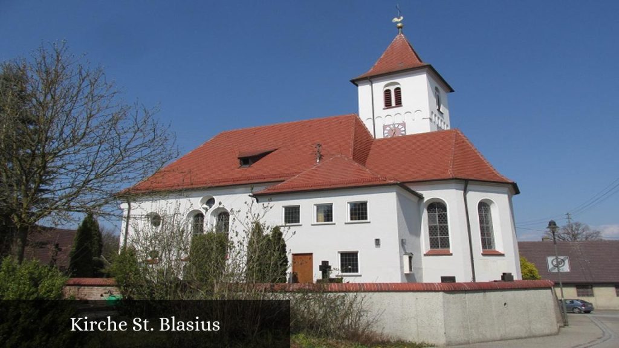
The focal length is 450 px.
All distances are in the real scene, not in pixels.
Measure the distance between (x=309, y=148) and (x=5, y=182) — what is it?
15.7m

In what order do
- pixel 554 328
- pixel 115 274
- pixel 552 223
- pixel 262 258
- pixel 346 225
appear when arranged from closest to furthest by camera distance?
1. pixel 262 258
2. pixel 115 274
3. pixel 554 328
4. pixel 346 225
5. pixel 552 223

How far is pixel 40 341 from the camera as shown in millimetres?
7230

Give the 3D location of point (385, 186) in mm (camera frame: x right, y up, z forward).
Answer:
(3186, -516, 18625)

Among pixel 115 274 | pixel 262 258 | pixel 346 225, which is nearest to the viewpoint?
pixel 262 258

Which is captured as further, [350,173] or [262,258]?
[350,173]

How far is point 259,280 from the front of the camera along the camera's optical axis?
34.5 ft

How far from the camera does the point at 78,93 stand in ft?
39.4

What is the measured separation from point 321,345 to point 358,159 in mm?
14340

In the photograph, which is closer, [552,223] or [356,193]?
[356,193]

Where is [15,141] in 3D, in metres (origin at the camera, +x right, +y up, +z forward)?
(-7.17, 0.80, 10.91)

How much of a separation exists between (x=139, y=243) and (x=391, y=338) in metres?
7.48

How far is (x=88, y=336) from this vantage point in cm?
793

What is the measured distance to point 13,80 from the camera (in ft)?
38.7

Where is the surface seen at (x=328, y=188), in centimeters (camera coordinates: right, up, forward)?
(83, -65, 1952)

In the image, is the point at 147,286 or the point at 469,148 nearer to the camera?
the point at 147,286

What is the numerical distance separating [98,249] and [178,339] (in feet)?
66.3

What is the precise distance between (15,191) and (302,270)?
11251 millimetres

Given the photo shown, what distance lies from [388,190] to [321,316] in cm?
848

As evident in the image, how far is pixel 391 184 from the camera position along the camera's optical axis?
18.4 m

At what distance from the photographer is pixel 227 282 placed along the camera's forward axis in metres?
9.76

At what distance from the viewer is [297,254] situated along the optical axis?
1945 centimetres

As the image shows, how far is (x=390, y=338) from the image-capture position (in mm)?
12484
